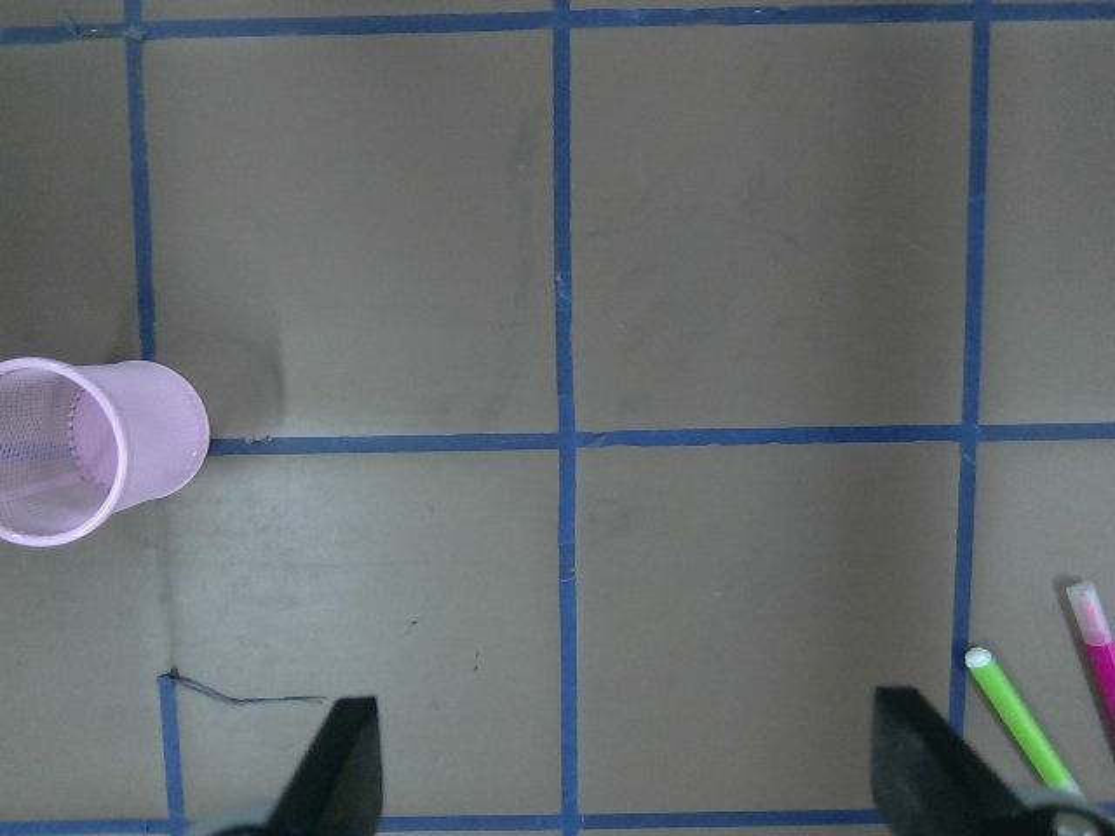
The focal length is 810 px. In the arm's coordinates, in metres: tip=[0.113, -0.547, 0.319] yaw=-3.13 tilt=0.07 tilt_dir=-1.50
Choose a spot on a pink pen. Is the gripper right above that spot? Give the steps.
Pink pen: pixel (1082, 593)
Where the gripper would land: (585, 494)
Gap right in the picture ≈ 0.297 m
Gap up in the picture ≈ -0.065 m
Picture right, in the arm's axes = (cos(yaw), sin(yaw)) = (cos(-3.13), sin(-3.13)) = (-1.000, -0.012)
Picture up, in the arm's axes = (-sin(yaw), cos(yaw)) = (0.012, -1.000)
Move = gap right * picture right + gap up * picture up = 0.297 * (-1.000, -0.012) + (-0.065) * (0.012, -1.000) = (-0.298, 0.061) m
New position = tip + move = (0.113, -0.547) + (-0.298, 0.061) = (-0.185, -0.486) m
Length of the move = sqrt((-0.298)^2 + 0.061^2) = 0.304 m
Lined up (within 0.02 m)? 0.304 >= 0.02, so no
